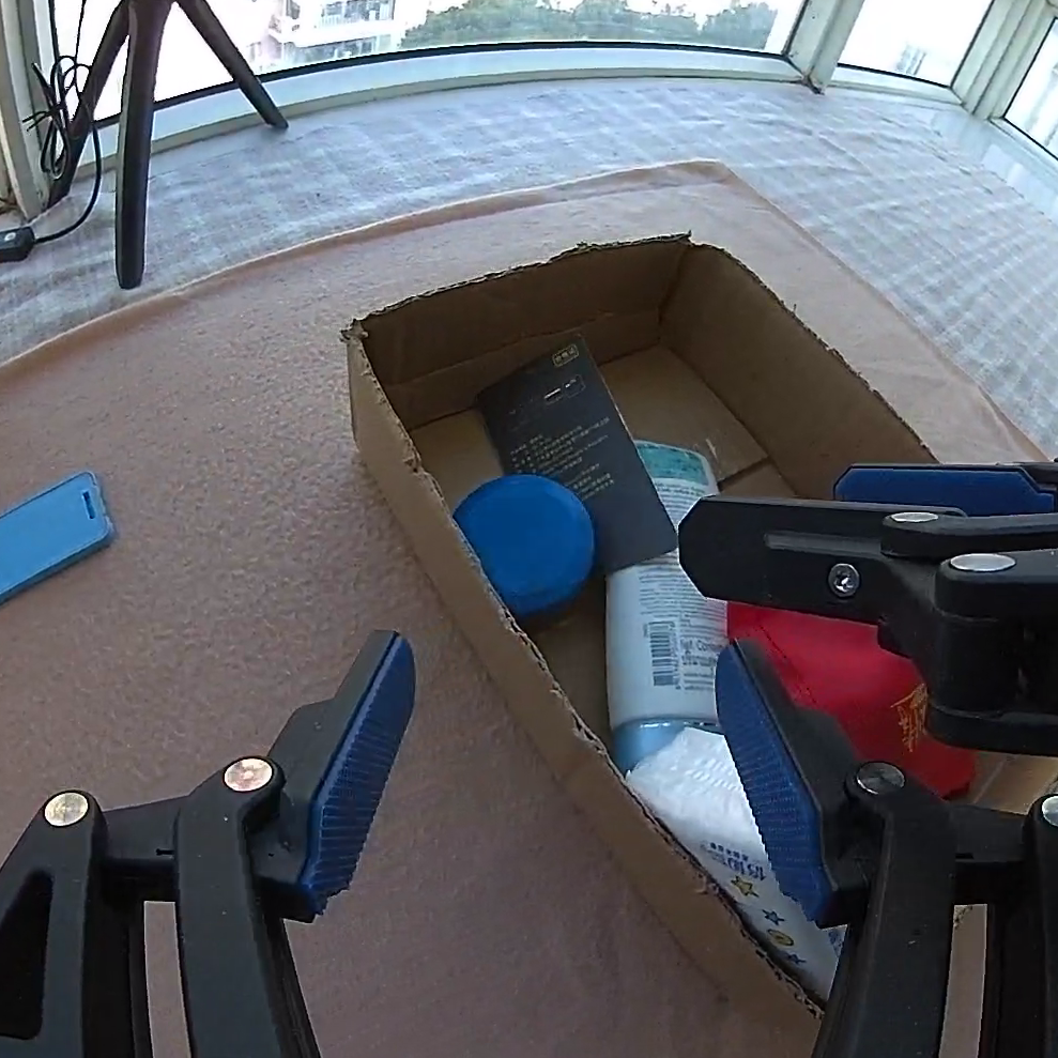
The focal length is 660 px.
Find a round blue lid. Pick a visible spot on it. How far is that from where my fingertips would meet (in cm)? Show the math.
Where the fingertips would meet: at (564, 643), depth: about 13.1 cm
Round blue lid: at (529, 526), depth: about 21.3 cm
Ahead = object depth - fingertip depth = 21.3 - 13.1 = 8.2 cm
Right of the fingertips: about -1.2 cm
Down from the fingertips: about -1.7 cm
Distance = sqrt(ahead^2 + right^2 + down^2) = sqrt(8.2^2 + (-1.2)^2 + (-1.7)^2) = 8.5 cm
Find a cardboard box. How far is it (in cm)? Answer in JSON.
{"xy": [707, 363], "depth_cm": 29.8}
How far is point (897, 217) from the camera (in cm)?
52.5
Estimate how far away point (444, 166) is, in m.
0.400
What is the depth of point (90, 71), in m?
0.249
